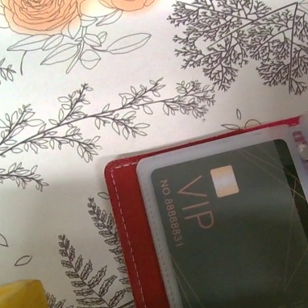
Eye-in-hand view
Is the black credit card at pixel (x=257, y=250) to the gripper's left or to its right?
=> right
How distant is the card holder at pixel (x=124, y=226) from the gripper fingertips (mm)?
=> 40
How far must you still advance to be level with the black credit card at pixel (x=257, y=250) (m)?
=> 0.020
